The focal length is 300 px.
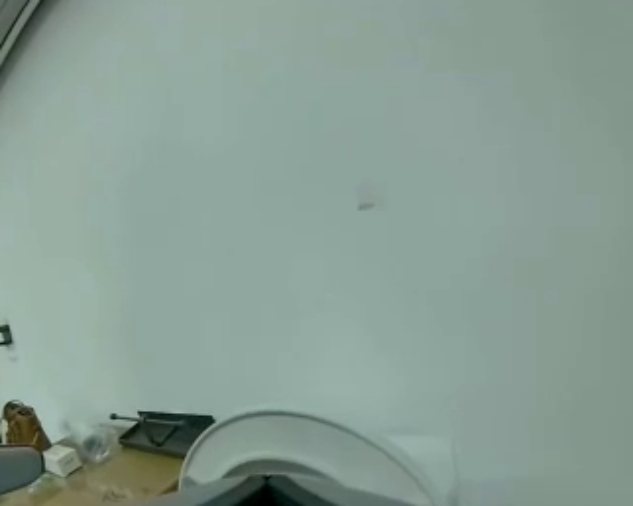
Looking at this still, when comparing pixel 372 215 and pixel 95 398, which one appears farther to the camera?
pixel 95 398

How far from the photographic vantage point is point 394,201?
0.462 meters

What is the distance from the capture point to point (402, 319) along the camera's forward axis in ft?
1.469

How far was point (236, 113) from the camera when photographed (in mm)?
554

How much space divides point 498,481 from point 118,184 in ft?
3.341

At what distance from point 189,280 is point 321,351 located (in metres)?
0.309

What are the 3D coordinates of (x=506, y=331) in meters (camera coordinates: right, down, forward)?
(0.281, 0.101, 0.400)

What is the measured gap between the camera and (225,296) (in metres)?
0.548

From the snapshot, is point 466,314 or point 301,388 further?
point 301,388

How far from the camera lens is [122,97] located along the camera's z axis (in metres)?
0.671

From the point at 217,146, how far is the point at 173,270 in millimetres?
270

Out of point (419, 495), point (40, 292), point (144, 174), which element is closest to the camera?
point (419, 495)

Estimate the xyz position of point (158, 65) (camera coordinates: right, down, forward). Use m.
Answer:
(-0.355, -0.472, 0.631)

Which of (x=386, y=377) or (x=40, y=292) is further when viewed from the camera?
(x=40, y=292)

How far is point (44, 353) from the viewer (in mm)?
814

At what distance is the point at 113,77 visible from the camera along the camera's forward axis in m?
0.689

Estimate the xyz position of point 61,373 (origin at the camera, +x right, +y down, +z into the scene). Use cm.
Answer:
(-90.9, 38.9, 76.4)

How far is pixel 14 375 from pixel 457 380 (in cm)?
186.8

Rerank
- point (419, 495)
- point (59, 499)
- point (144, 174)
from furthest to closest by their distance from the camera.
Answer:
1. point (144, 174)
2. point (59, 499)
3. point (419, 495)

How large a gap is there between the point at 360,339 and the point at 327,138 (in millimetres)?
331

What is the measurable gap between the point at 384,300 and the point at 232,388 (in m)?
0.344

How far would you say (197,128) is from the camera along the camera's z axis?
583mm

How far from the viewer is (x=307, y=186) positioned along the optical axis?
50.6 centimetres
